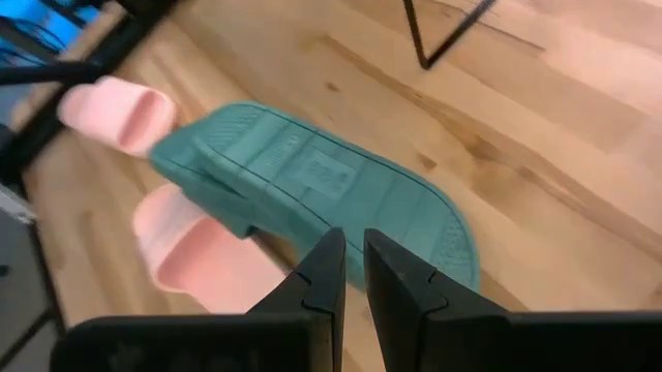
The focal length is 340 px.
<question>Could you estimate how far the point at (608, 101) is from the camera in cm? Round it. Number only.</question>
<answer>27</answer>
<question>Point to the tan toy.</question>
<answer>No tan toy in view.</answer>
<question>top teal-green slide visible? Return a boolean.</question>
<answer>True</answer>
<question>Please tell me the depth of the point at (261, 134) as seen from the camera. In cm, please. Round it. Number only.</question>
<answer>28</answer>
